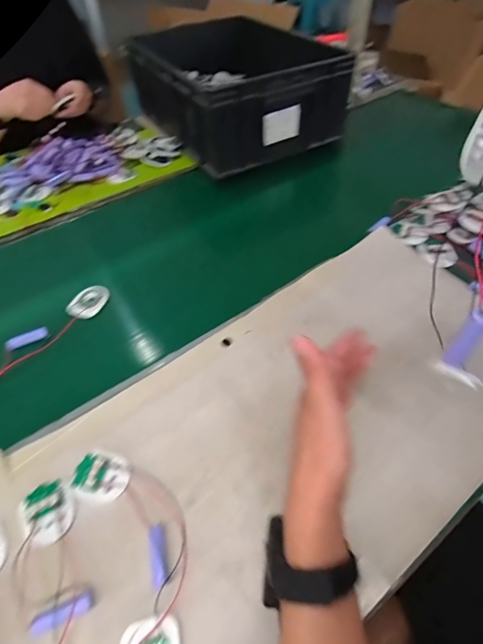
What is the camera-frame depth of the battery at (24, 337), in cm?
51.9
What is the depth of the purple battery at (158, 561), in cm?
34.5
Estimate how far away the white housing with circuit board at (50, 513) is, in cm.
37.3
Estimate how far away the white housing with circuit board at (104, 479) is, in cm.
39.0
